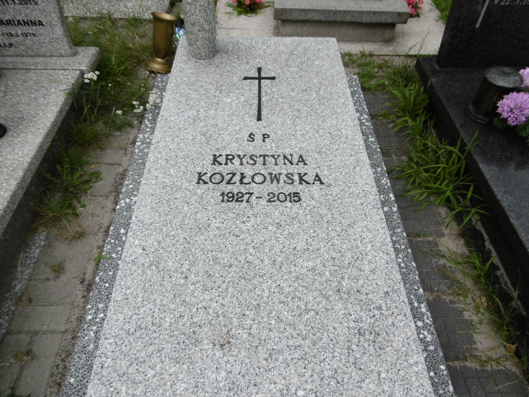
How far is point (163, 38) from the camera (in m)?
1.900
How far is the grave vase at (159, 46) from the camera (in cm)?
197.1
